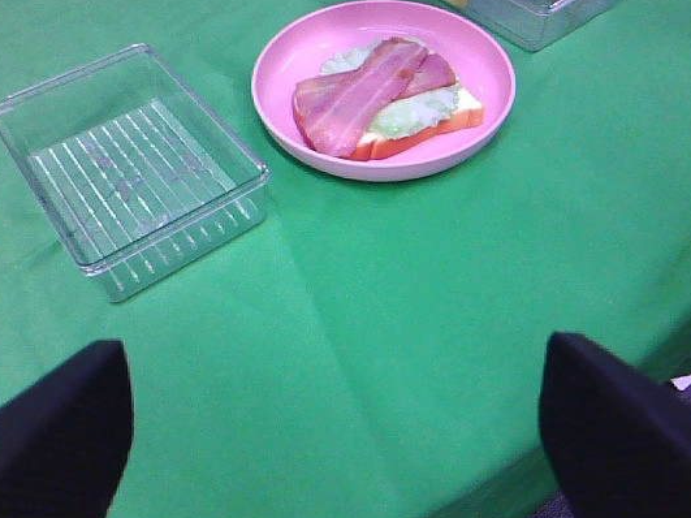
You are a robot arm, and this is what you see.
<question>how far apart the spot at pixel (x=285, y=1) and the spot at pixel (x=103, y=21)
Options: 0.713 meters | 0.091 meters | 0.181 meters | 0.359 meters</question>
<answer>0.181 meters</answer>
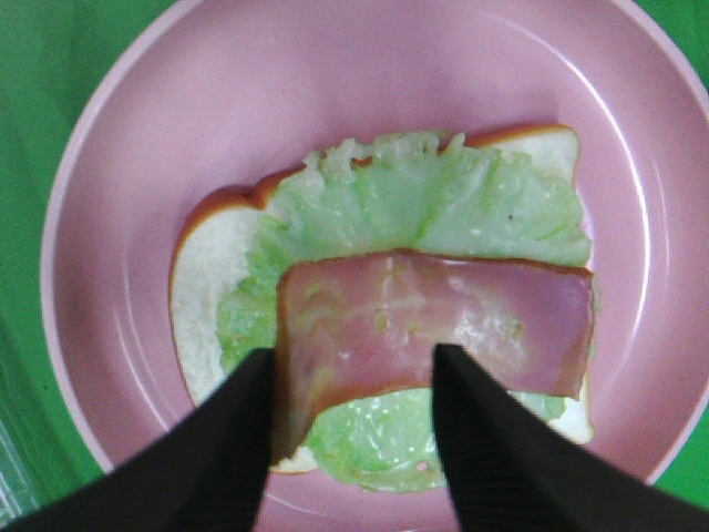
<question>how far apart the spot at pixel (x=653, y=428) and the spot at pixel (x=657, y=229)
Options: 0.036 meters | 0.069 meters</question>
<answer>0.069 meters</answer>
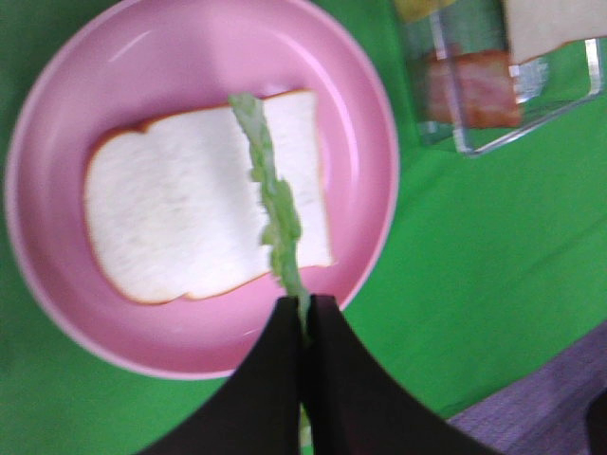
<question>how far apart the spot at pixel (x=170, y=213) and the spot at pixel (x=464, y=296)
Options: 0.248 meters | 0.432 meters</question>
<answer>0.248 meters</answer>
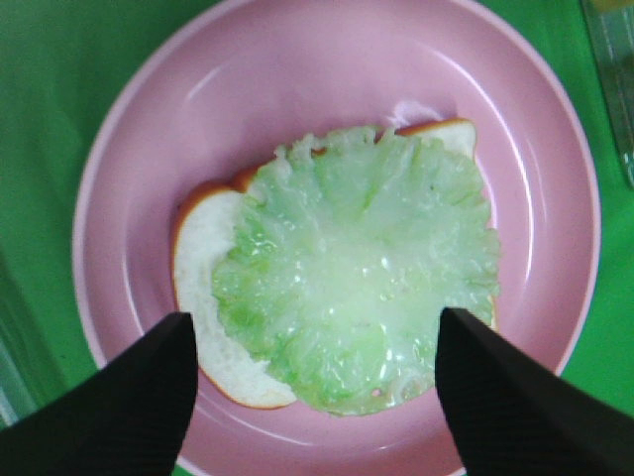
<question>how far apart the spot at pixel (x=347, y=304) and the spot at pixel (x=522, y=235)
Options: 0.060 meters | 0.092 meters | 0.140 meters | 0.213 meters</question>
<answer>0.092 meters</answer>
